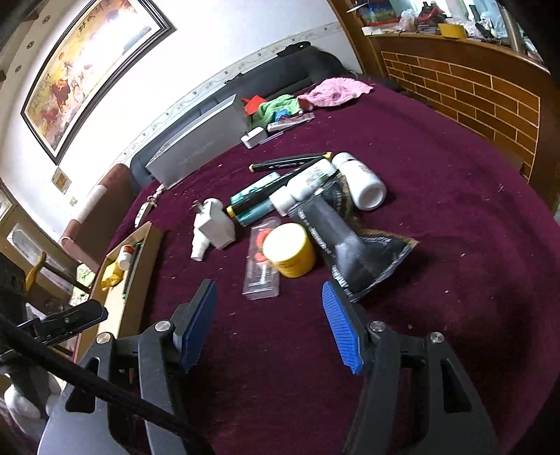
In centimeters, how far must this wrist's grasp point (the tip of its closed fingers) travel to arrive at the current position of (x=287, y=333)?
5.8

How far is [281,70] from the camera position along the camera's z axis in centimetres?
115.9

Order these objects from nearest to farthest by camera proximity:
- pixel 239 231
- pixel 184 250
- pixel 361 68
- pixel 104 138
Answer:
pixel 239 231 < pixel 184 250 < pixel 361 68 < pixel 104 138

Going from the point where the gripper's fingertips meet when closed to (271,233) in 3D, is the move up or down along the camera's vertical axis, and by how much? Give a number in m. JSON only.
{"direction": "up", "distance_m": 0.034}

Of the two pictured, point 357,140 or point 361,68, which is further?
point 361,68

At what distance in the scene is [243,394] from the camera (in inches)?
5.46

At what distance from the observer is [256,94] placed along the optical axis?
4.104 feet

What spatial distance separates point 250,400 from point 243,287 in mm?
113

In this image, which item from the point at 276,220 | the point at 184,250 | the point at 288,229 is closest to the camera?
the point at 288,229

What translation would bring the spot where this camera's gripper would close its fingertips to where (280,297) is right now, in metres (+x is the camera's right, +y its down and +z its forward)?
(0.009, 0.024, 0.058)

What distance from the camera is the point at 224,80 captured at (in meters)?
1.326

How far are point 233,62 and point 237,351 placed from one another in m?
1.741

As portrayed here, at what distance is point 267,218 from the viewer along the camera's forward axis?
0.260 m

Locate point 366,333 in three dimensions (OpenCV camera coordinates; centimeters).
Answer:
(3.8, 4.0, 7.0)

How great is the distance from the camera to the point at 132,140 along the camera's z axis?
4.971 ft

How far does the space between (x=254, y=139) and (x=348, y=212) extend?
1.013 feet

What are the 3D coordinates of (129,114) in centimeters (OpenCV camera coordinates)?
(-118.6, -98.0, 135.2)

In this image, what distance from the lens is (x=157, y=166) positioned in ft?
1.616

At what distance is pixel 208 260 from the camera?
0.270 meters

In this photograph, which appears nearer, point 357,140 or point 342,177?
point 342,177

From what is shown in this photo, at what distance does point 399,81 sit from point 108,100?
213.9cm

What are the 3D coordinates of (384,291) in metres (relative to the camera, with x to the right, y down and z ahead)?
(0.087, 0.046, 0.142)

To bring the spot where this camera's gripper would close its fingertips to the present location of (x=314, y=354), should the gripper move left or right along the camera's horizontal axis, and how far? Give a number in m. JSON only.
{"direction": "right", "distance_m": 0.033}

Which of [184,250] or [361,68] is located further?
[361,68]

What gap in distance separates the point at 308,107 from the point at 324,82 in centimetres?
8.6

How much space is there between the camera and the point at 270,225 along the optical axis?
242 millimetres

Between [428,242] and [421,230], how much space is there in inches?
0.52
